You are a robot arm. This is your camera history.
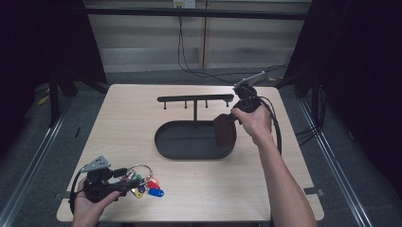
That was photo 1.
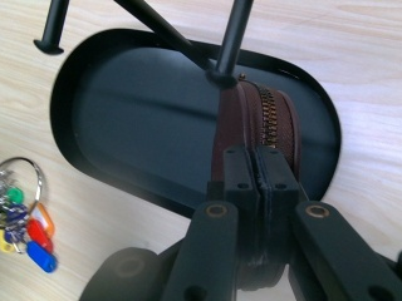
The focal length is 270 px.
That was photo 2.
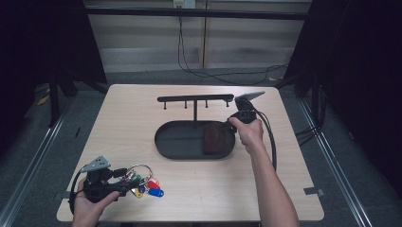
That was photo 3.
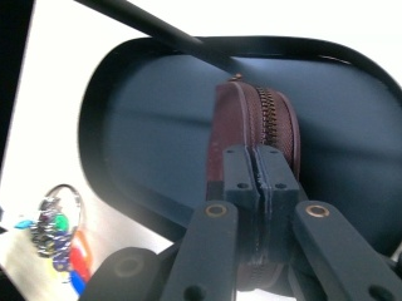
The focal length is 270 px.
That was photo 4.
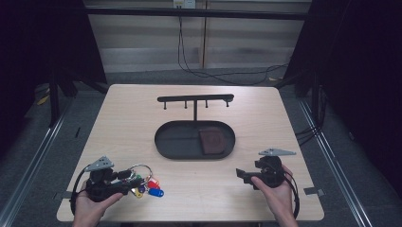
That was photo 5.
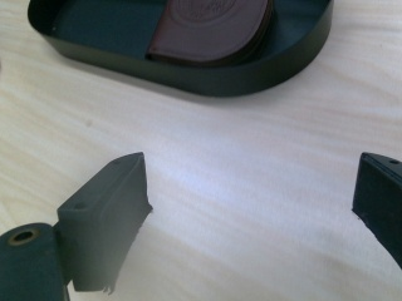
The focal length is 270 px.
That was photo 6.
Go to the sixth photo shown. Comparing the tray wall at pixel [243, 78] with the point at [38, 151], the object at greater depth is the point at [38, 151].
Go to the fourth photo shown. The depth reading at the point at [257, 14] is 20.7 cm.
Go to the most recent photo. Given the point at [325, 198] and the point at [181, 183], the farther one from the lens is the point at [181, 183].
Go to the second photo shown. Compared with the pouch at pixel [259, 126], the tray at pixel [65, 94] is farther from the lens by 18.3 cm.
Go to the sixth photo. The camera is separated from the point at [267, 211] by 15.3 cm.
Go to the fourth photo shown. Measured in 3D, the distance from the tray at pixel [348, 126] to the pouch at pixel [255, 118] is 6.8 cm.
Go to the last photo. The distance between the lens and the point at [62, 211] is 6.7 cm.
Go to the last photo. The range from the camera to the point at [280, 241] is 14.4 cm.
